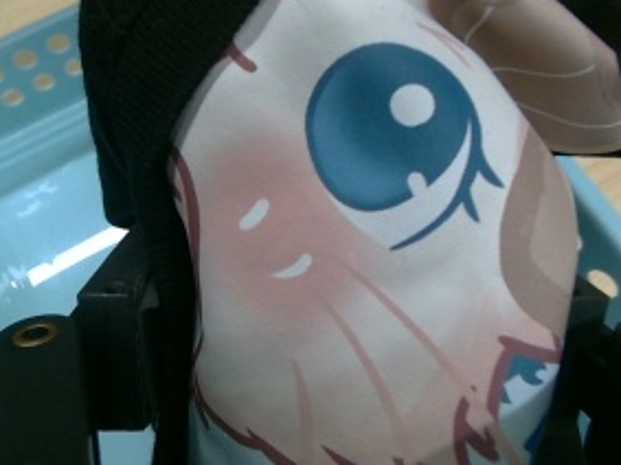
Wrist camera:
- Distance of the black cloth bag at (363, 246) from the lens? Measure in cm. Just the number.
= 5.9
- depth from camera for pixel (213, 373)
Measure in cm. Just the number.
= 6.4
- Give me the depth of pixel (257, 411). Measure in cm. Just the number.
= 6.3
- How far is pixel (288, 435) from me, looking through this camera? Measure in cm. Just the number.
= 6.2
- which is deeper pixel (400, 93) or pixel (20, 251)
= pixel (20, 251)
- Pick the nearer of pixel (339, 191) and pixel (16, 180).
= pixel (339, 191)
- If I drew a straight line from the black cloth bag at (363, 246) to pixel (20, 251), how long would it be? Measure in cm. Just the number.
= 19.8
